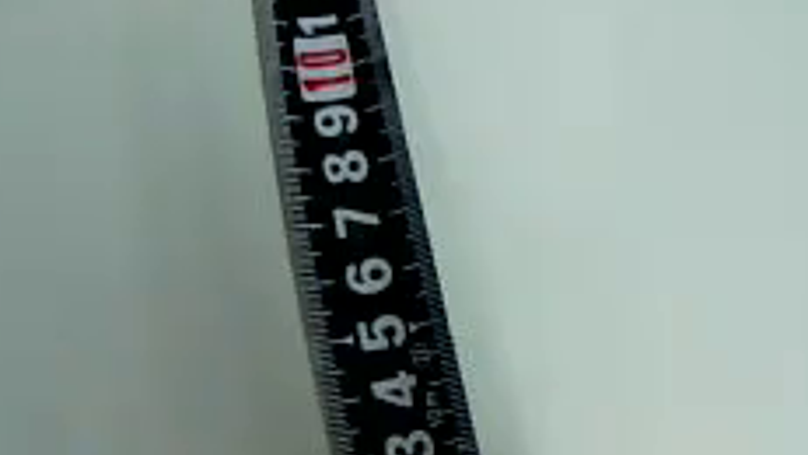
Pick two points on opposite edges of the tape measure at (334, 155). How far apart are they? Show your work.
Actual size ≈ 2.3 cm
Endpoints: (278, 169), (404, 140)
Size in pixels = √((404 - 278)² + (169 - 140)²) = 129 px
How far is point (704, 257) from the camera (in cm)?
13.5
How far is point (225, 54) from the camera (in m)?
0.149
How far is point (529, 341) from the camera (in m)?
0.133
